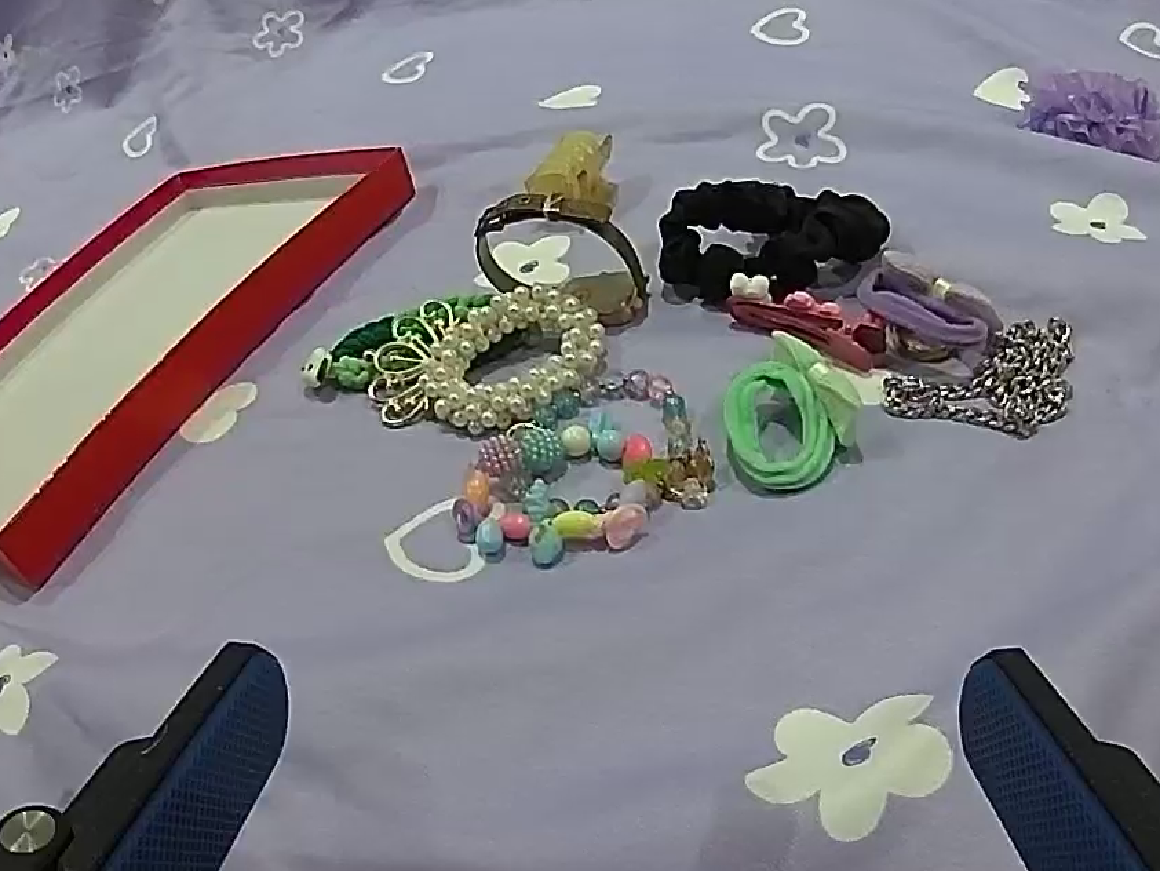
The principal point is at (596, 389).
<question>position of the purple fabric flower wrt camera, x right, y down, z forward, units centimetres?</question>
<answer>22.3, -13.9, 33.0</answer>
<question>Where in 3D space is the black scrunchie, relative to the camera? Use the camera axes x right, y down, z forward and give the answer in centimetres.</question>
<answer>7.2, -6.3, 29.4</answer>
